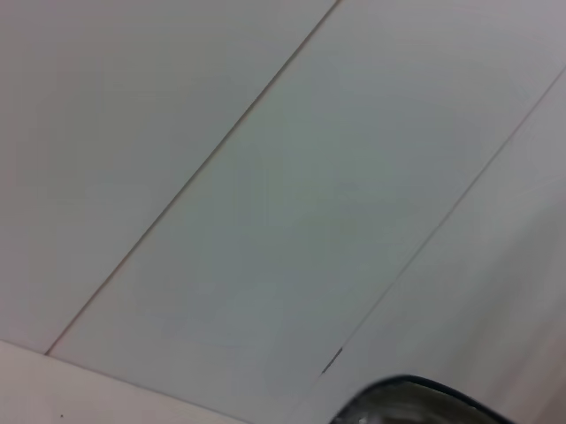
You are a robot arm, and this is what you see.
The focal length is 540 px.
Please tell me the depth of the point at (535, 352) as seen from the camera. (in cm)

122.7 cm.

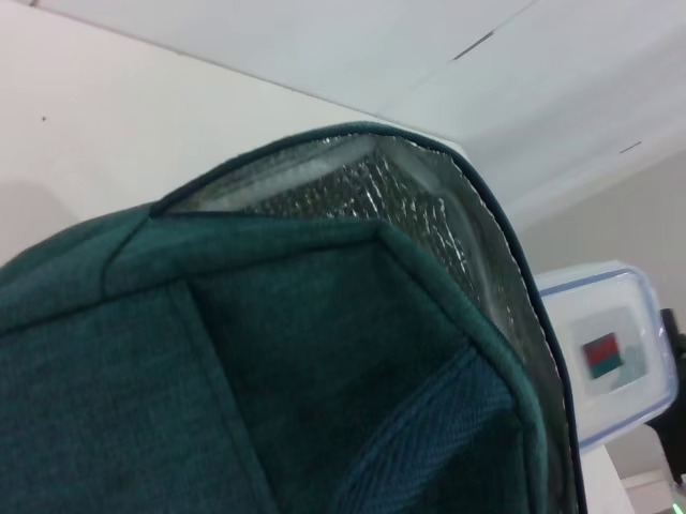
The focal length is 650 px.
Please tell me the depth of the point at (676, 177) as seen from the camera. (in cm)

149.1 cm.

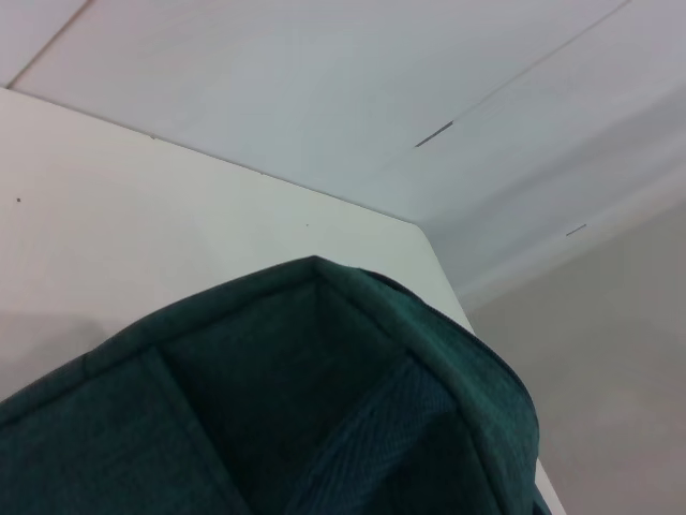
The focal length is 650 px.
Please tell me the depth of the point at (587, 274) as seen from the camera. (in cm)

158.5 cm.

